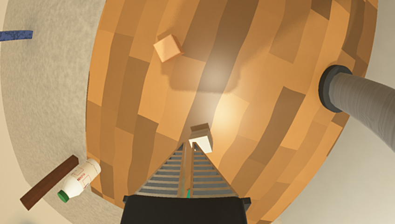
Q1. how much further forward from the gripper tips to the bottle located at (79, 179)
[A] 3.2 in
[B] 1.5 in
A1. B

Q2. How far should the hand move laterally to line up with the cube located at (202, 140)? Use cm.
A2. 1.7 cm to the right.

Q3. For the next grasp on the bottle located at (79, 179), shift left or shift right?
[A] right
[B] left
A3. B

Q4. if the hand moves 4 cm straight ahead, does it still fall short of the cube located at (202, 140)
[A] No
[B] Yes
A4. B

